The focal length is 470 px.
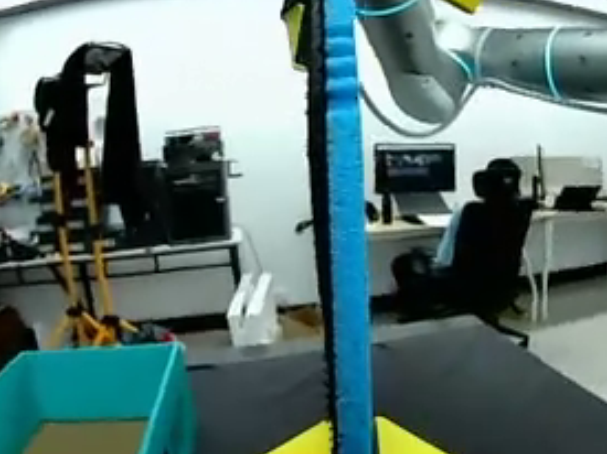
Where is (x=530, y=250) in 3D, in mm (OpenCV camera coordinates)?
(1736, 172, 3275)

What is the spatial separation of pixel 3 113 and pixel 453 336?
3.405m

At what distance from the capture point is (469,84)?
608mm

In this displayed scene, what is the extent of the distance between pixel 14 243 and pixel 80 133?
3.422 ft

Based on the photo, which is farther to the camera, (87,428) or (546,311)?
(546,311)

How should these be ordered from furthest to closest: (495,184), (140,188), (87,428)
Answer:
1. (140,188)
2. (495,184)
3. (87,428)

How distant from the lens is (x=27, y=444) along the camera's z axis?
612mm

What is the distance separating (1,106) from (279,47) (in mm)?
2140

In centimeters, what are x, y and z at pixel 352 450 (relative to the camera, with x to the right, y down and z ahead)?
(0.7, 3.6, 6.8)

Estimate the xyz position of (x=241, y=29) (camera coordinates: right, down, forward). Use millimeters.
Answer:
(-458, -1374, 3042)

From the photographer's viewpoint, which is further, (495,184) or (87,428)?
(495,184)

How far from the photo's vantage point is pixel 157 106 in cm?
303.4

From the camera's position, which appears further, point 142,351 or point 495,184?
point 495,184

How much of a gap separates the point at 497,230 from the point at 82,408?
6.491ft

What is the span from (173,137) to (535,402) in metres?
2.572

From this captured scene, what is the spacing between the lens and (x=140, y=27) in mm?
2955

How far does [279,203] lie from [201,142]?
723 millimetres

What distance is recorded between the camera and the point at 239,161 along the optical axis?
314.7 cm

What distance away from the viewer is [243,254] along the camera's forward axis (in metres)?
3.224

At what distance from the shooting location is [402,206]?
10.552 ft

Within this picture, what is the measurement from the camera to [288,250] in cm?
326.4

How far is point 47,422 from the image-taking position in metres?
0.693

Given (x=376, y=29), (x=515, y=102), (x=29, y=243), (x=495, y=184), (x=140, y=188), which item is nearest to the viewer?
(x=376, y=29)
